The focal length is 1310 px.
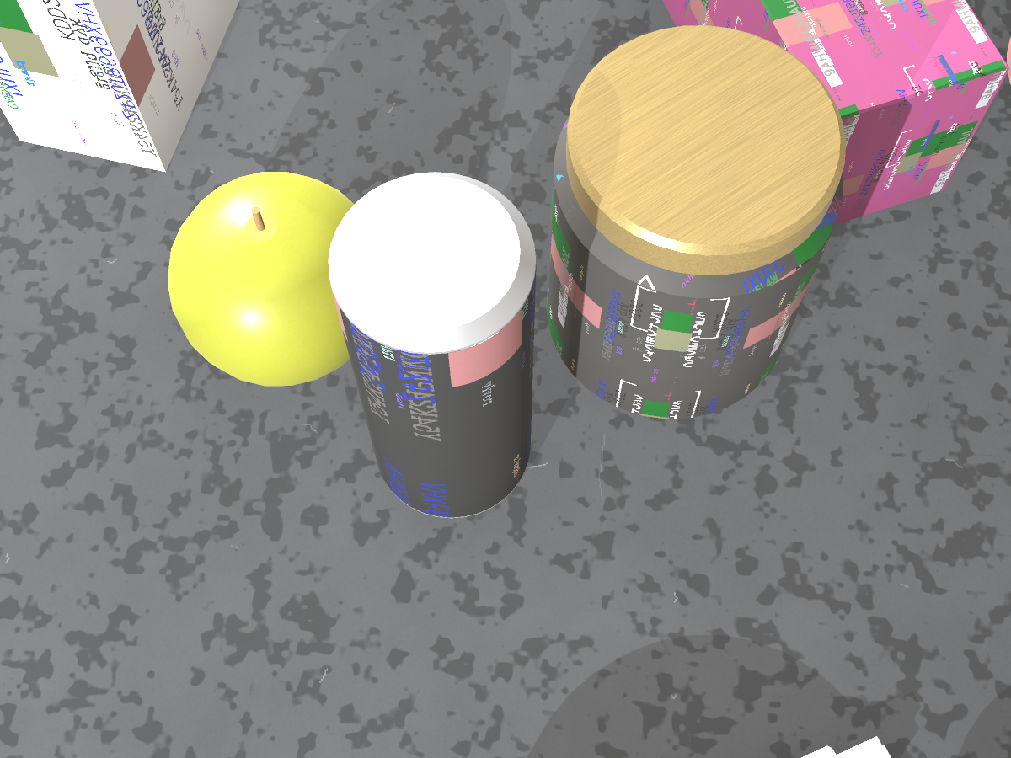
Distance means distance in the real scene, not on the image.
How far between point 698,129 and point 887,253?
0.144 meters

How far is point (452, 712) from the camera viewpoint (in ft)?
1.355

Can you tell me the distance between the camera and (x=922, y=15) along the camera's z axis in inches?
17.15

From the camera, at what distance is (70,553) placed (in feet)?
1.430

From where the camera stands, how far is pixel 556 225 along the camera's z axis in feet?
1.304

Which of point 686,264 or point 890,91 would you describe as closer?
point 686,264

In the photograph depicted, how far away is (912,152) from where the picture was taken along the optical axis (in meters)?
0.456

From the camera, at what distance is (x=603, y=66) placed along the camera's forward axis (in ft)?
1.245

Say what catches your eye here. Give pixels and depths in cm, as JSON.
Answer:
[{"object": "jar", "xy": [689, 217], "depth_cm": 35.8}]

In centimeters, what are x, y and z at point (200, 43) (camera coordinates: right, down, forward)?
(-11.8, -13.0, 50.4)

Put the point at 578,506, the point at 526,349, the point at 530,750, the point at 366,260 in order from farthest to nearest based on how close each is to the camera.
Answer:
1. the point at 578,506
2. the point at 530,750
3. the point at 526,349
4. the point at 366,260

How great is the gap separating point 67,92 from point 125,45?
0.037 metres

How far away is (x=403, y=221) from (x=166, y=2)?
0.617 ft

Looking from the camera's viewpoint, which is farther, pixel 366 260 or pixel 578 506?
pixel 578 506

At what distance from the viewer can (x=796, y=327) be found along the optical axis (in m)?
0.470

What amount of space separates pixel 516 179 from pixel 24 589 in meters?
0.228

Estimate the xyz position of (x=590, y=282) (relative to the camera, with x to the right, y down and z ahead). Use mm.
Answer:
(25, -29, 391)

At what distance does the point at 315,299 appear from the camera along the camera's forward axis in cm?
41.1
